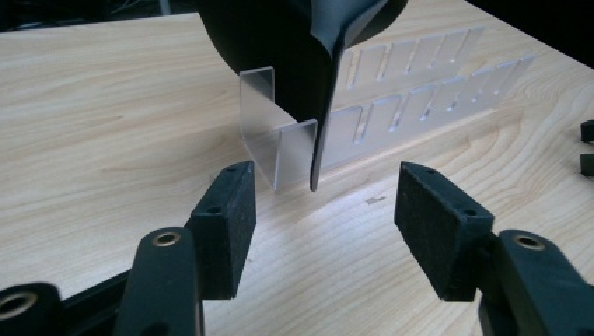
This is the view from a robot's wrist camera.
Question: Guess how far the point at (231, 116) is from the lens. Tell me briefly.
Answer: Looking through the camera, the point at (231, 116) is about 30.6 cm away.

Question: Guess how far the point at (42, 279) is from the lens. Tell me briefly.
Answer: Looking through the camera, the point at (42, 279) is about 18.3 cm away.

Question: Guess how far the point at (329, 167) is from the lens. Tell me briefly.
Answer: Looking through the camera, the point at (329, 167) is about 28.3 cm away.

